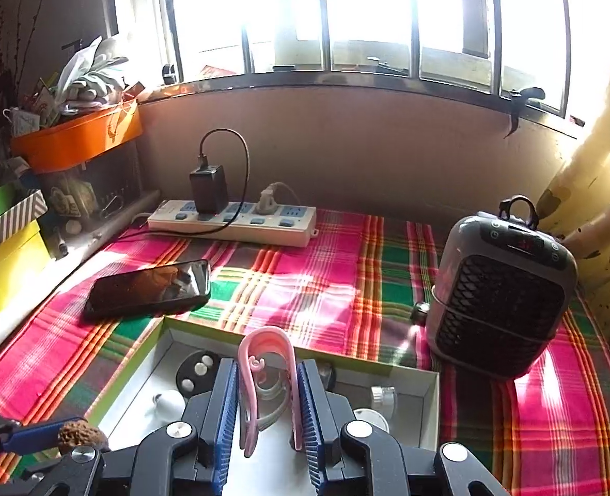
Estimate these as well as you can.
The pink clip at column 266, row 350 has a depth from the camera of 4.5 inches.
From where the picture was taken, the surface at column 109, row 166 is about 19.8 inches away.
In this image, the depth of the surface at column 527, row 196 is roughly 17.4 inches.
